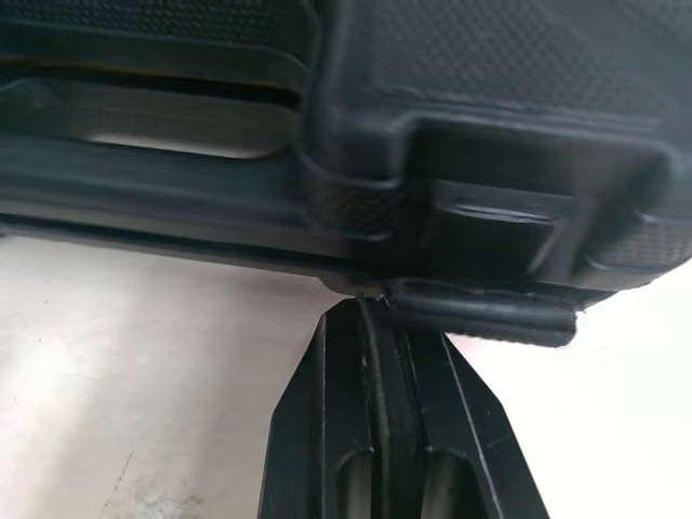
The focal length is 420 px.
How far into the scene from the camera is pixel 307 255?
62mm

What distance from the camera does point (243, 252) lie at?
0.06 metres

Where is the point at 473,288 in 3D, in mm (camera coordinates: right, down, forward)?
(18, 4, 61)

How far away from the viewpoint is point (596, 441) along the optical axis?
10.2cm

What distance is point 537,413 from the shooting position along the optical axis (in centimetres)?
10.4

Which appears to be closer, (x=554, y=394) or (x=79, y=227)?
(x=79, y=227)

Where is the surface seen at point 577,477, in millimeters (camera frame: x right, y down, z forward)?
(55, 51, 99)

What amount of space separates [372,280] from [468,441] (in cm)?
2.6

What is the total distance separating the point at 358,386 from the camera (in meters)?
0.06

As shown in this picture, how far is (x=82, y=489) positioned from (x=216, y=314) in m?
0.05

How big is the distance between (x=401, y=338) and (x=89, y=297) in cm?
8.5

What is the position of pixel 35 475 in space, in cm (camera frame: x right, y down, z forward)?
(-7.1, 4.9, 9.6)

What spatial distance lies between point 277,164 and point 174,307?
0.07 meters

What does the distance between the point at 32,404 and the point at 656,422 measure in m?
0.15

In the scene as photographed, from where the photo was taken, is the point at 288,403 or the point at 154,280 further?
the point at 154,280

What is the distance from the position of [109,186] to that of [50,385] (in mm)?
71

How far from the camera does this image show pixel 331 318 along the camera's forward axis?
76 millimetres

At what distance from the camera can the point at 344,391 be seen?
0.205 feet

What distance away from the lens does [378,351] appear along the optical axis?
68mm

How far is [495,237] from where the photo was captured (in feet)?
0.18

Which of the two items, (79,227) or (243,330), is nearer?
(79,227)
